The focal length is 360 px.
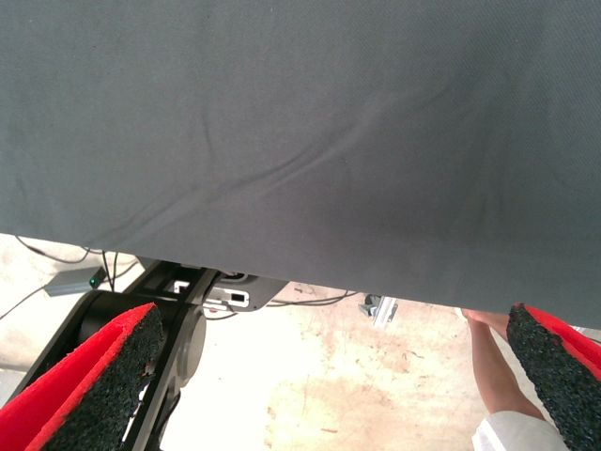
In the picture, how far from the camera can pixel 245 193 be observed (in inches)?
8.62

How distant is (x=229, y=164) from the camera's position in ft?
0.69

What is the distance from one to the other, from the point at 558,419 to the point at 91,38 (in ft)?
0.76

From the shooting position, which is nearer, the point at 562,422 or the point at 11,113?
the point at 562,422

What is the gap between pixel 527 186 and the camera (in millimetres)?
205

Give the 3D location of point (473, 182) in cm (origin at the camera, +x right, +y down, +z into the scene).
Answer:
(9.8, -2.8, 20.6)

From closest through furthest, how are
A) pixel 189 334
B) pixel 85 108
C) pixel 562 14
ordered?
pixel 562 14 → pixel 85 108 → pixel 189 334

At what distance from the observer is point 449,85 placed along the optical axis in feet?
0.59

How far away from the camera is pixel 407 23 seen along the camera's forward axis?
0.17 m

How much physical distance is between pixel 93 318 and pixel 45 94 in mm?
174

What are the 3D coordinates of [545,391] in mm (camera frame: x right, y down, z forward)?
(55, 36, 81)

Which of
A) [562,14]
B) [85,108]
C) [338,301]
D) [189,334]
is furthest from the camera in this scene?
[338,301]

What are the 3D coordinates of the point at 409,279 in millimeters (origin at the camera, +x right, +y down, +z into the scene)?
(73, 32, 248)

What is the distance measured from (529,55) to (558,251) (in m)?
0.12

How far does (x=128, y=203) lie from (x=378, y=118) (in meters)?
0.16

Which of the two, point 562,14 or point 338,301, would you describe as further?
point 338,301

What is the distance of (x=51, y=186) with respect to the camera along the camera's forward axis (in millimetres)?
222

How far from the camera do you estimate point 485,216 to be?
0.714ft

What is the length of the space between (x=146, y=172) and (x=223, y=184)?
46 millimetres

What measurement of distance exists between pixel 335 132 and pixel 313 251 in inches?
3.18

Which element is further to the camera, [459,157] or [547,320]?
[459,157]

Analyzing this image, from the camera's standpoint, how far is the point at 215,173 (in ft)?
0.70

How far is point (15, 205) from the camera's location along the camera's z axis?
23.0 cm
